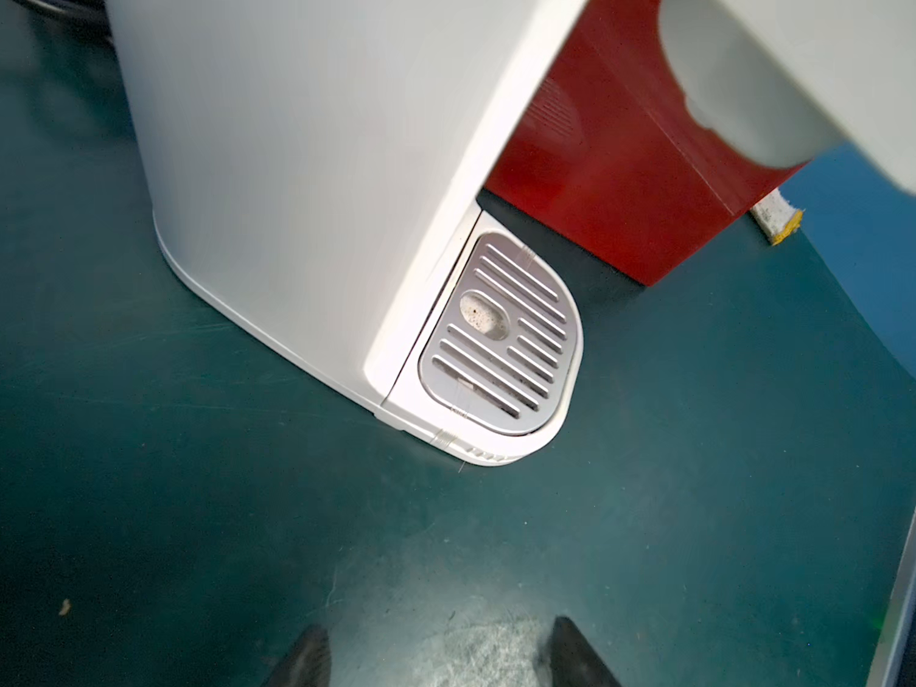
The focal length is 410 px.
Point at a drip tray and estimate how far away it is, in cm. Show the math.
Location: (499, 353)
Edge pixels: (444, 306), (570, 368)
Size in the image = √((570 − 444)² + (368 − 306)²) = 140 px
Real size ≈ 6.7 cm
Distance = focal length × real size ÷ size in the image = 410 × 6.7 ÷ 140 = 19.6 cm
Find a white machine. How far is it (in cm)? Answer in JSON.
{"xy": [324, 120], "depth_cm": 8.5}
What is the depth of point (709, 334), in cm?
29.0
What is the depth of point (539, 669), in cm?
17.3
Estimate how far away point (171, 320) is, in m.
0.156
